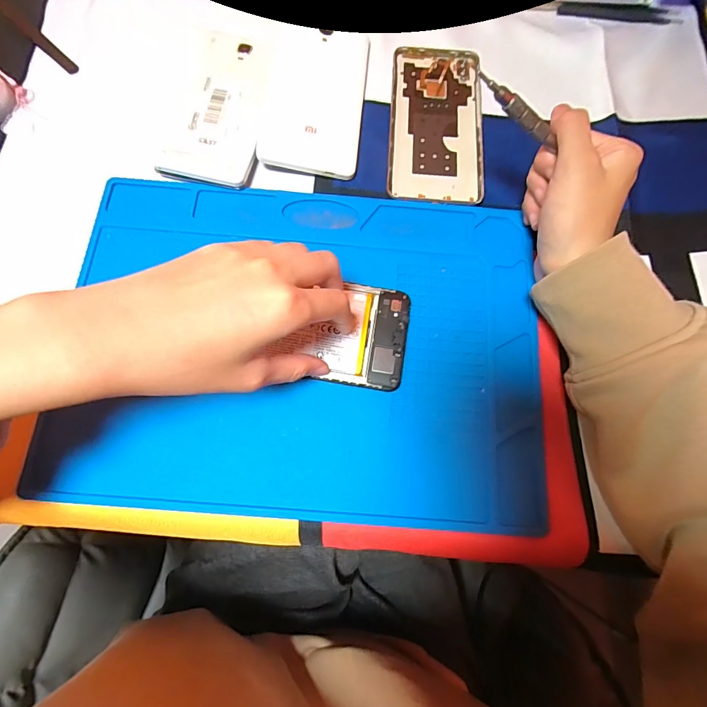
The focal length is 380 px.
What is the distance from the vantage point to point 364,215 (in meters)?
0.288

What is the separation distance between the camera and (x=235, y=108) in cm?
29.6

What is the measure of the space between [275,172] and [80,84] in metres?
0.181

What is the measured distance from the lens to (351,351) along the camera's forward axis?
25.2cm

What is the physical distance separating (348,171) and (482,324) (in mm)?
155

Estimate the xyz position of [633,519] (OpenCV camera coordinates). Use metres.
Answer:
(0.160, 0.095, 0.218)

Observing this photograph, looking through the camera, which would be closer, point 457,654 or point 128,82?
point 128,82

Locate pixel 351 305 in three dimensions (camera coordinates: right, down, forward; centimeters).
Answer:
(-0.1, -3.3, 26.0)

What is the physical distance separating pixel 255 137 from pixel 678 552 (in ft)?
1.249

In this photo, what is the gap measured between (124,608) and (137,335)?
0.444 m

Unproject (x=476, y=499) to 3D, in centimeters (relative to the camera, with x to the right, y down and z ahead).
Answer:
(7.7, 9.2, 23.8)

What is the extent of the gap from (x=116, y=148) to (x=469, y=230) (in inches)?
10.95

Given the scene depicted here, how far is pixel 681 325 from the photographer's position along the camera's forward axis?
0.214 metres

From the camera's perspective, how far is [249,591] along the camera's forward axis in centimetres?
35.8

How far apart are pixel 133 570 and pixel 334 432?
38.2 centimetres

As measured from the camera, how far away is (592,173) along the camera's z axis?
8.86 inches

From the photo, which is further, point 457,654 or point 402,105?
point 457,654

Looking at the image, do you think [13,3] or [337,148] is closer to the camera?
[337,148]

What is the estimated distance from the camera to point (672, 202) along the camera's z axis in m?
0.300

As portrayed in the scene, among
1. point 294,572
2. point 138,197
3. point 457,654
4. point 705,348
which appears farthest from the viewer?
point 457,654

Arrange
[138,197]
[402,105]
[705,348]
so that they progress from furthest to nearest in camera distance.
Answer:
[402,105]
[138,197]
[705,348]

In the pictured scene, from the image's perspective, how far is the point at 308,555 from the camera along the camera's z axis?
0.341 meters

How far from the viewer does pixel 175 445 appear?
0.240m
